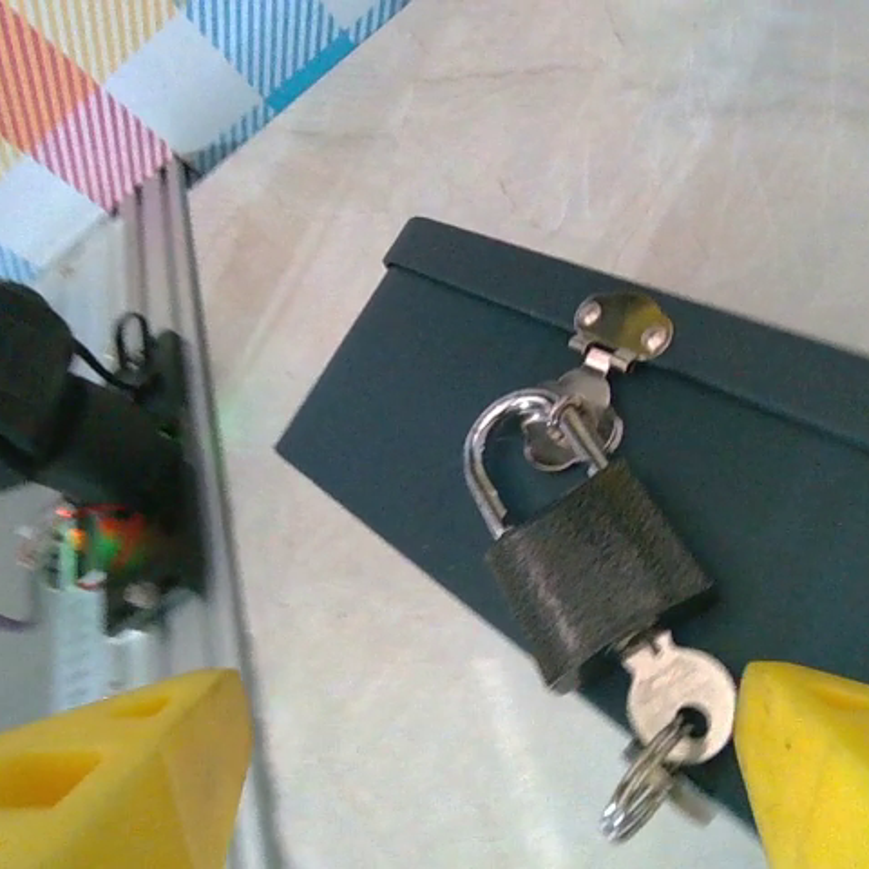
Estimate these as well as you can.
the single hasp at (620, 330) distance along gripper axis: 73 millimetres
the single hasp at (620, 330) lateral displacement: right 27 millimetres
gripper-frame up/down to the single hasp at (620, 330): up 28 millimetres
